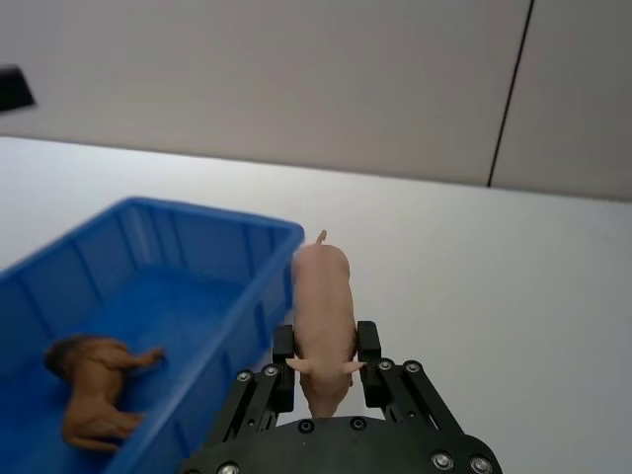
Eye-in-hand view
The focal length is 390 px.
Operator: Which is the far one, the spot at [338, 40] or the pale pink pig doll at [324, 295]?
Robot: That's the spot at [338, 40].
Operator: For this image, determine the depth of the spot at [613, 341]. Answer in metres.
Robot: The camera is 0.299 m from the spot at [613, 341].
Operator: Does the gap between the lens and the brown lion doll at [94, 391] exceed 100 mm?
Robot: Yep.
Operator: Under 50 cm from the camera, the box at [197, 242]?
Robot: Yep.
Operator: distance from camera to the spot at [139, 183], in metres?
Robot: The depth is 0.547 m.
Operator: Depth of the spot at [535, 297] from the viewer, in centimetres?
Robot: The spot at [535, 297] sits about 34.1 cm away.
